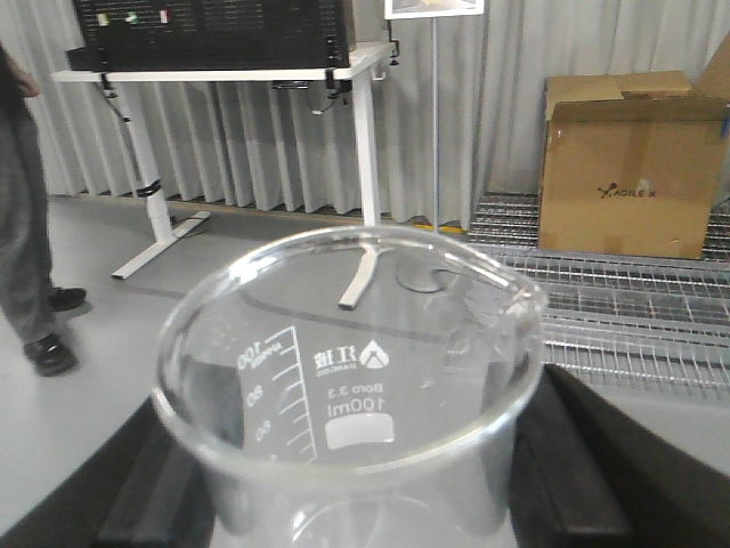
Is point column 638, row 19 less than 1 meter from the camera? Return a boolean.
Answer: false
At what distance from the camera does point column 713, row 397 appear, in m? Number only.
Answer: 1.55
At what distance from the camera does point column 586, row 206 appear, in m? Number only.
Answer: 1.79
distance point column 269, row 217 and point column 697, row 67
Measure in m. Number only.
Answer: 1.91
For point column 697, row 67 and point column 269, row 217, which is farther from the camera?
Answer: point column 269, row 217
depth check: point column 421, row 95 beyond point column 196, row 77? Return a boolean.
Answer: true
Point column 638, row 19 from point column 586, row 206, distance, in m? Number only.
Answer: 0.80
